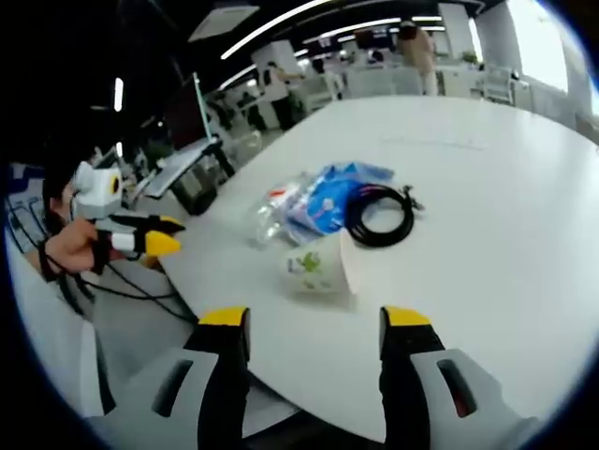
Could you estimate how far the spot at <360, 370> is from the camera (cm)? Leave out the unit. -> 15.2
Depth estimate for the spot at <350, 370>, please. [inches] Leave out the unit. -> 6.1
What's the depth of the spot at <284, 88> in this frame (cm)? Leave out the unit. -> 302.3
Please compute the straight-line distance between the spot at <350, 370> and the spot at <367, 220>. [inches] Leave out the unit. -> 8.4
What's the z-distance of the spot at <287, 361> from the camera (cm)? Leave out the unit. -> 18.3
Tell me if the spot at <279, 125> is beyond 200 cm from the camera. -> Yes.
